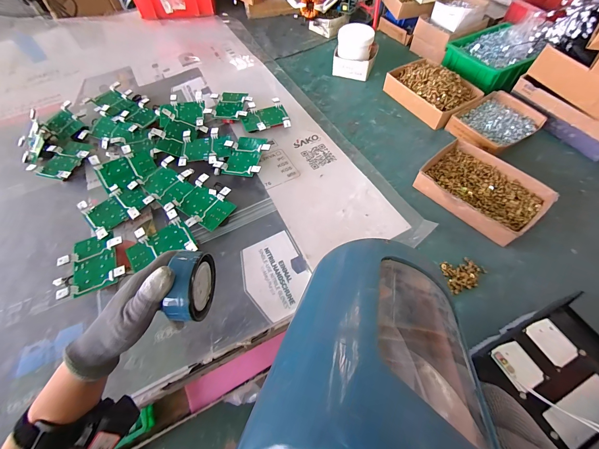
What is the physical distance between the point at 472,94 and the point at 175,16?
111.8 cm

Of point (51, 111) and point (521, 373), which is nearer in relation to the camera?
point (521, 373)

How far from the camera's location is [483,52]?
731mm

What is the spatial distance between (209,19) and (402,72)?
0.787 meters

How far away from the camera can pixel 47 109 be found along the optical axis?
702 mm

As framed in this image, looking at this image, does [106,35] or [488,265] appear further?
[106,35]

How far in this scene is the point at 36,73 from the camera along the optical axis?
88.8cm

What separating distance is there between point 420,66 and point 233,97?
50.7 cm

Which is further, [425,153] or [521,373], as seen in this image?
[425,153]

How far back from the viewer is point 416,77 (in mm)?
693

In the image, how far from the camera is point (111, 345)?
0.259 meters

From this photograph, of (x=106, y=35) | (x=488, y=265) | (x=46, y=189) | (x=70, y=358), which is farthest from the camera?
(x=106, y=35)

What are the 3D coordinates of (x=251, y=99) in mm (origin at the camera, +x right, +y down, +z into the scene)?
(-127, -330, 708)

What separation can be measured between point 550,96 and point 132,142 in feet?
3.246

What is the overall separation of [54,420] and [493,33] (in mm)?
1180

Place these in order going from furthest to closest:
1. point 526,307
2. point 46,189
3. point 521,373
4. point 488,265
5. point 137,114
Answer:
point 137,114
point 46,189
point 488,265
point 526,307
point 521,373

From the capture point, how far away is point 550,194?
50.2cm

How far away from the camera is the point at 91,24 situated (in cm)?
104.2

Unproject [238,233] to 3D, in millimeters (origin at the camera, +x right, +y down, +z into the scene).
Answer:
(-122, 18, 539)

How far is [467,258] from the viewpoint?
1.603 feet

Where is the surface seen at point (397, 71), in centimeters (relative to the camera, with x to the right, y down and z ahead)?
(26.9, -42.3, 74.1)

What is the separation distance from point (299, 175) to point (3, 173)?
701mm

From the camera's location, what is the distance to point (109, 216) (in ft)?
1.768
